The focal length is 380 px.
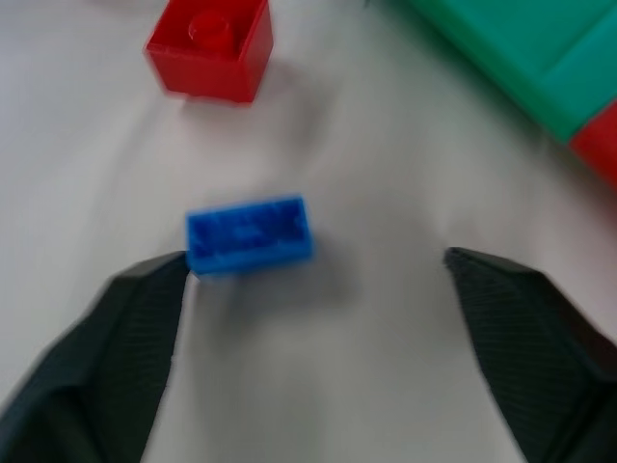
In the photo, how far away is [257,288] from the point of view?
0.11 metres

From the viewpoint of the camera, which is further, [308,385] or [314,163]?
[314,163]

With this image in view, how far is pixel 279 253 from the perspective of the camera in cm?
10.1

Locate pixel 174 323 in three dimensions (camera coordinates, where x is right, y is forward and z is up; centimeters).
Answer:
(-2.9, 8.6, -2.1)

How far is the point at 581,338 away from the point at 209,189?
10.3 centimetres

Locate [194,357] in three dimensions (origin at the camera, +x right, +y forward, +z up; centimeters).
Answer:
(-3.0, 10.3, -3.5)

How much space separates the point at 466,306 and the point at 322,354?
0.04 metres

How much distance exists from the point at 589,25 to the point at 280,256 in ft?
0.31

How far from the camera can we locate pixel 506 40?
104mm

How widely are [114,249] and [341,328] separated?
74mm

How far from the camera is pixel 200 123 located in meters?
0.13

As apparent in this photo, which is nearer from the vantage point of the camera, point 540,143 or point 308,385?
point 308,385

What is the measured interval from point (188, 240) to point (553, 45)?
0.11 m

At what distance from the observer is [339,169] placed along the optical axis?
124 millimetres

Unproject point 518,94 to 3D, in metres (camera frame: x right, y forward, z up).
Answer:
(0.061, 0.107, 0.038)

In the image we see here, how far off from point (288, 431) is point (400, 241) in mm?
60

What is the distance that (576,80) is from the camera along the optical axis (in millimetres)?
96

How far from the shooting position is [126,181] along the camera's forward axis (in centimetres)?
12.7

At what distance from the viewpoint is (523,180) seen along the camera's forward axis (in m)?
0.12

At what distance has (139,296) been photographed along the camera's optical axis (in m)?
0.07
